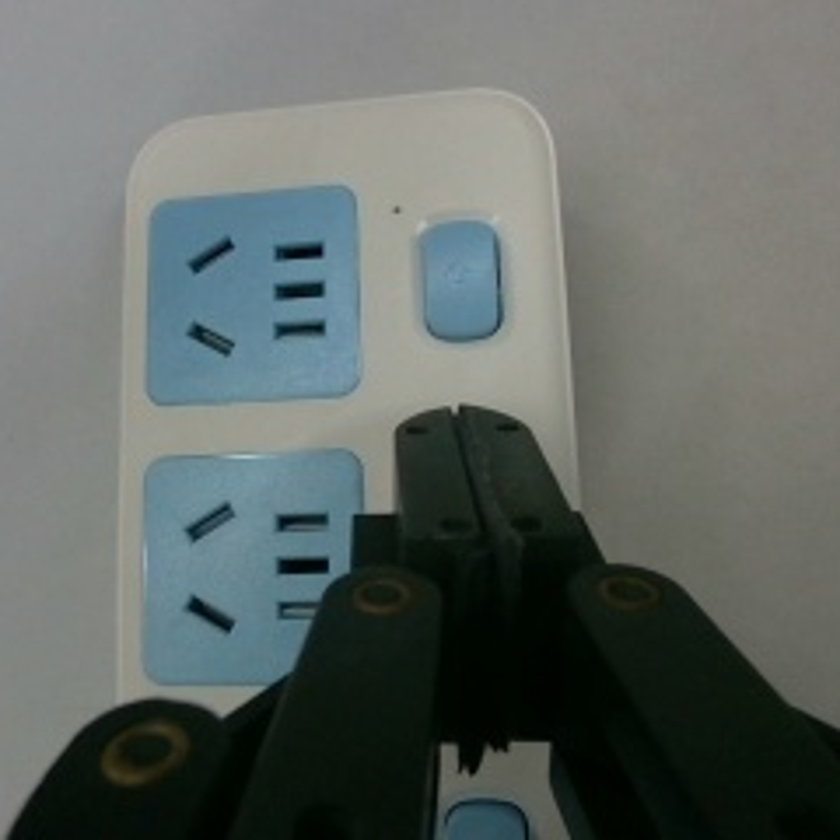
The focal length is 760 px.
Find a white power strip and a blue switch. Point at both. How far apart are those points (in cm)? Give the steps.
White power strip: pixel (348, 271), depth ≈ 12.1 cm
Blue switch: pixel (460, 243), depth ≈ 11.9 cm
Gap across the image ≈ 1.8 cm
Depth gap = 12.1 − 11.9 = 0.2 cm
Total distance = √(gap across the image² + depth gap²) = √(1.8² + 0.2²) = 1.8 cm
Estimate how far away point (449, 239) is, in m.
0.119
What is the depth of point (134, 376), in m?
0.123
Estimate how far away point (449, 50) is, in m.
0.156
